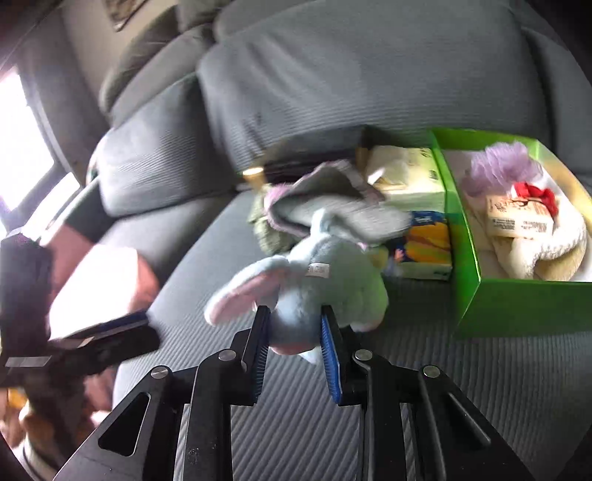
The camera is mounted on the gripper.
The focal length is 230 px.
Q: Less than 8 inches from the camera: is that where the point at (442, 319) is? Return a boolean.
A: True
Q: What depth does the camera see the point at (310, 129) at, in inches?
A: 12.6
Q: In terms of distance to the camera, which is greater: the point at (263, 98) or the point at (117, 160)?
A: point at (117, 160)
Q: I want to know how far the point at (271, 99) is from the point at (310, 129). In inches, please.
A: 3.4
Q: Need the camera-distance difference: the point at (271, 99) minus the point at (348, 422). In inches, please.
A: 7.6
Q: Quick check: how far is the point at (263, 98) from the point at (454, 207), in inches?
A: 13.2
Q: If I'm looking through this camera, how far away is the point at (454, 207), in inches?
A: 5.9
